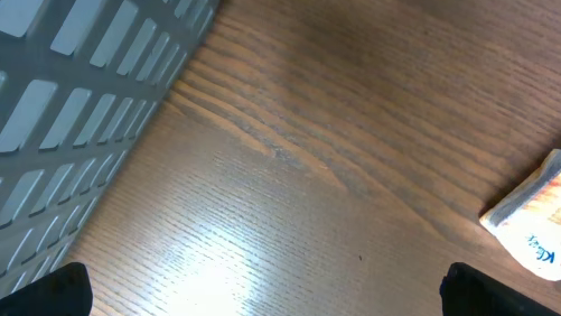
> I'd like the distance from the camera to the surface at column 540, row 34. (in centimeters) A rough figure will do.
About 27cm from the camera.
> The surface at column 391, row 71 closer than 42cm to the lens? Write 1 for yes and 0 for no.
1
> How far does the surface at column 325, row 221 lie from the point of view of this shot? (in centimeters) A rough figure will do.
The surface at column 325, row 221 sits about 28cm away.
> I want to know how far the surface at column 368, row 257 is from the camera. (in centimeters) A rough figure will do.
Approximately 28cm.
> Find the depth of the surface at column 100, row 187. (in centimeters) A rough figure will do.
I'd say 23cm.
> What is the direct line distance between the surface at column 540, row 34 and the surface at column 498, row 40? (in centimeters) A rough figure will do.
approx 3cm
